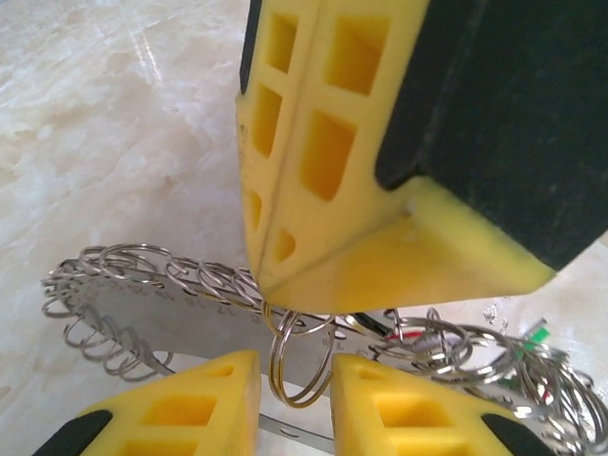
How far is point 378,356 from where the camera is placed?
4.40 inches

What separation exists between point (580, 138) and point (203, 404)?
6.8cm

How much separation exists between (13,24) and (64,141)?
242mm

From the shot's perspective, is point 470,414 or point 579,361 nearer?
point 470,414

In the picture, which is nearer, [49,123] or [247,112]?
[247,112]

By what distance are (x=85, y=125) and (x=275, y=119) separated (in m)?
0.31

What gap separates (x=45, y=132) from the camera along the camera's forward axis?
1.047 feet

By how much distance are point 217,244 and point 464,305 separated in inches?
5.73

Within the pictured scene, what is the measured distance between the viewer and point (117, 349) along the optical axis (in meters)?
0.21

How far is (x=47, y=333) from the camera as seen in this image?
217mm

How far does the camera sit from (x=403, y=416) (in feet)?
0.24

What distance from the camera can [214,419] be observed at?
63 mm

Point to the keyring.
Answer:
[276,363]

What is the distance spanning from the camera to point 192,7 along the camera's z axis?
435 millimetres

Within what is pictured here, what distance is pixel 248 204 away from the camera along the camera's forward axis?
71 millimetres

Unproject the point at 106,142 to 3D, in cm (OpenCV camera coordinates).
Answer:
(-15.5, -6.7, 30.9)

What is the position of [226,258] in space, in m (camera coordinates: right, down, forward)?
(-0.047, 0.018, 0.241)

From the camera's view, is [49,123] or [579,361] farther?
[49,123]
